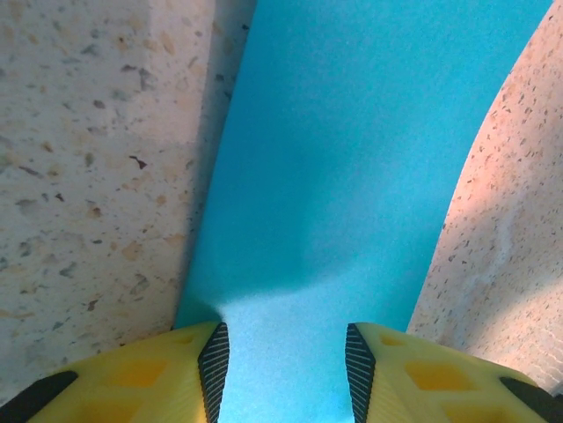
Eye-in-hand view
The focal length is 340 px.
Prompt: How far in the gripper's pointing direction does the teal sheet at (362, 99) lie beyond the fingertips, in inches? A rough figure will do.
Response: Roughly 1 inch.

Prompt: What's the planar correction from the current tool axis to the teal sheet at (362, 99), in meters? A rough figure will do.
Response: It's 0.02 meters to the right and 0.06 meters up in the gripper's frame.

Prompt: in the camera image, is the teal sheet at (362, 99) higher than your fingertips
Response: Yes.

